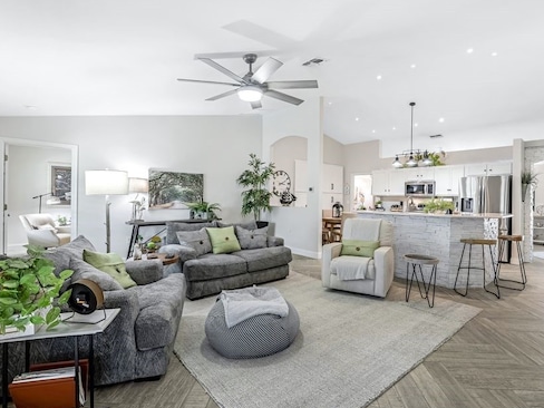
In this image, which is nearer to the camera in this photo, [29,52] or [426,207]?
[29,52]

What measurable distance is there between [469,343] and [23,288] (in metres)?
3.24

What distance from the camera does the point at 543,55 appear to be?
417cm

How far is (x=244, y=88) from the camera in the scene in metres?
3.66

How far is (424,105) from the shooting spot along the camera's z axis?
6.23 m

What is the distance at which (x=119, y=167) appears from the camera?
20.2 feet

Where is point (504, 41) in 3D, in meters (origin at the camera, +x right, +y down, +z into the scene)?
(2.95, -2.06, 3.91)

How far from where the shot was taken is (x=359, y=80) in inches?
214

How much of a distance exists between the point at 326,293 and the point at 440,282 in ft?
5.98

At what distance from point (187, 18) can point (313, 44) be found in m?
1.51

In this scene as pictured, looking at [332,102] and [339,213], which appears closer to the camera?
[332,102]

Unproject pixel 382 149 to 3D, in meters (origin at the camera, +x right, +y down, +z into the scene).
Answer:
(2.96, -1.44, 8.47)

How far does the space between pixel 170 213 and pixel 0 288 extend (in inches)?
190

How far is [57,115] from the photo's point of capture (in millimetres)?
5631

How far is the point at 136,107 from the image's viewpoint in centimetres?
568

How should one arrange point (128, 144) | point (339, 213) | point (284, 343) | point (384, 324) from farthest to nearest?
1. point (339, 213)
2. point (128, 144)
3. point (384, 324)
4. point (284, 343)

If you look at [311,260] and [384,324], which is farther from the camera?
[311,260]

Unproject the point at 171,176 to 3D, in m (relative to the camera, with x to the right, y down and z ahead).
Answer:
(-1.97, -0.54, 6.58)

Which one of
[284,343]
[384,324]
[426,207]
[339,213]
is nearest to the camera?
[284,343]

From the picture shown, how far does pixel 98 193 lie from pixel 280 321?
3.74m

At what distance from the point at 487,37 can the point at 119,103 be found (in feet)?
17.4

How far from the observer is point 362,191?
9468 mm

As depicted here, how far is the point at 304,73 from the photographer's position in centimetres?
478
